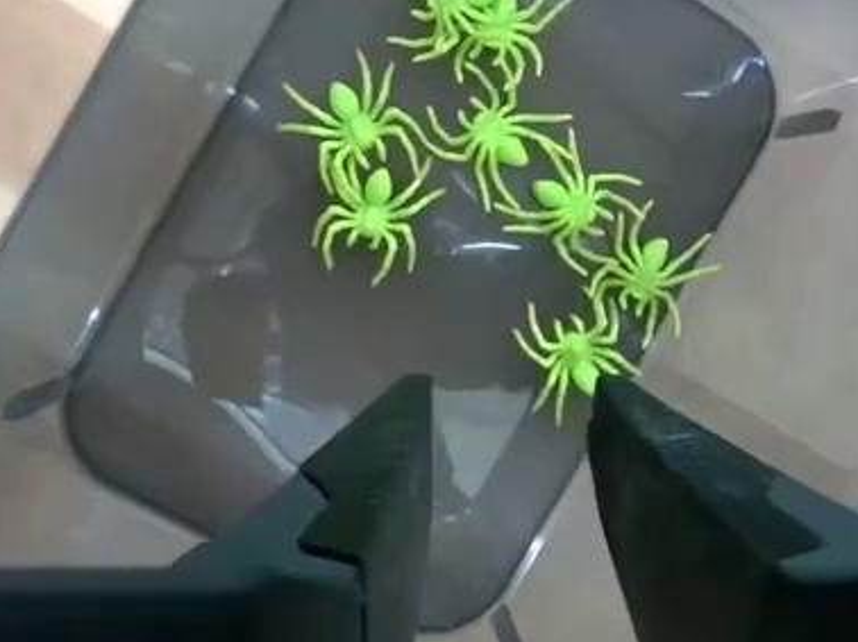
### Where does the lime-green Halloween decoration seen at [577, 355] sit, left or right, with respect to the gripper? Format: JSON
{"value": "right"}

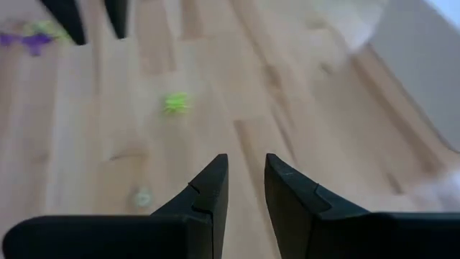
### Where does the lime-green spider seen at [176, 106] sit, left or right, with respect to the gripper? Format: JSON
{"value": "left"}

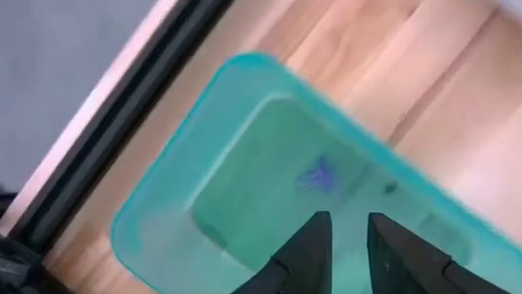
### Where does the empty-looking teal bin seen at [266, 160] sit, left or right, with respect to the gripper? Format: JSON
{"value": "left"}

